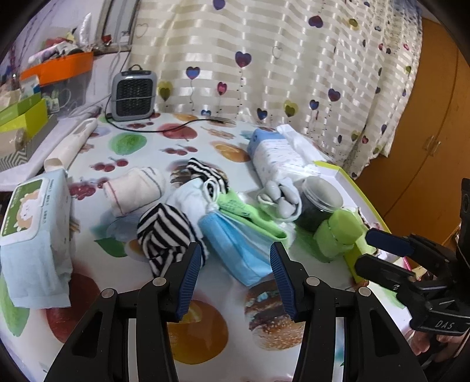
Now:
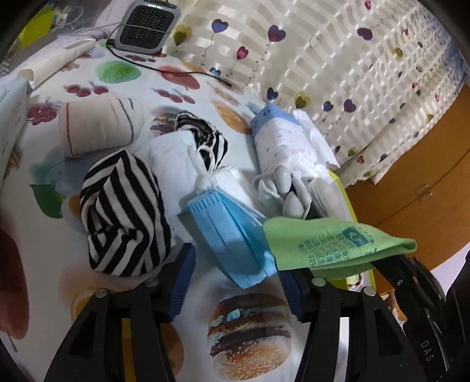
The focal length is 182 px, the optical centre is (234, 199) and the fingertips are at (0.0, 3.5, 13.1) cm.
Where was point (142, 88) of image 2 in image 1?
[152, 152]
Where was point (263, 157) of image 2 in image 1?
[262, 176]
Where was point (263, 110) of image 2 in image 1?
[253, 137]
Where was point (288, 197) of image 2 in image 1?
[279, 202]
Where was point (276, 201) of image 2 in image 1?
[272, 207]
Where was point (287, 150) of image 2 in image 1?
[276, 165]
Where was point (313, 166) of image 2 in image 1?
[302, 169]
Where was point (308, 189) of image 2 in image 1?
[300, 189]
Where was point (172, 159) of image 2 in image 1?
[192, 200]
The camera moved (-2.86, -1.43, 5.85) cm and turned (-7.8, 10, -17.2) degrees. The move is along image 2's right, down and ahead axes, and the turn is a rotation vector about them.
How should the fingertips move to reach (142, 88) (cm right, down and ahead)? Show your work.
Match in image 1: (152, 152)
Lens distortion: too large to triangulate
Depth: about 19.9 cm
Right of the camera: about -13.2 cm
Down from the camera: about -15.9 cm
Offset = (right, down, depth) - fingertips = (-13.2, -15.9, 19.9) - (0.0, 3.5, 13.1) = (-13.2, -19.4, 6.8) cm
Would closing now pinch that exact spot? no
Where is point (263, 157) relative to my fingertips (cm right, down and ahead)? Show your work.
Match in image 1: (262, 176)
Lens distortion: small
With the camera's turn undone = (262, 176) rotated by (7.8, -10, 17.2) degrees = (240, 156)
Parallax in x = 240 - 263 = -23 px
Pixels from centre = 240 - 234 = 6 px
Depth = (focal length * move right - pixels from centre * move ahead) / parallax = (182 * (-2.86) - 6 * 5.85) / (-23) = (-520.52 - 35.1) / (-23) = -555.62 / (-23) = 24.2 cm
Right of the camera: about 3.9 cm
Down from the camera: about -5.8 cm
Offset = (right, down, depth) - fingertips = (3.9, -5.8, 24.2) - (0.0, 3.5, 13.1) = (3.9, -9.3, 11.1) cm
Would closing now pinch that exact spot? no
